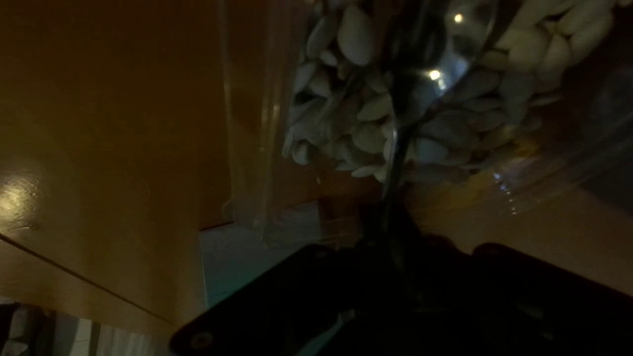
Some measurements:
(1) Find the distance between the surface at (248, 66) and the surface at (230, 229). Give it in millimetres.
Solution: 190
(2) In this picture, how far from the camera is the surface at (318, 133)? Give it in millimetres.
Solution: 146
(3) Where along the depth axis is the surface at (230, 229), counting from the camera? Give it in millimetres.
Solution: 313
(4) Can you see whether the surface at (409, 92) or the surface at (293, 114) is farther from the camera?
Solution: surface at (293, 114)
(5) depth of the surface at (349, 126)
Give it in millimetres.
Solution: 143
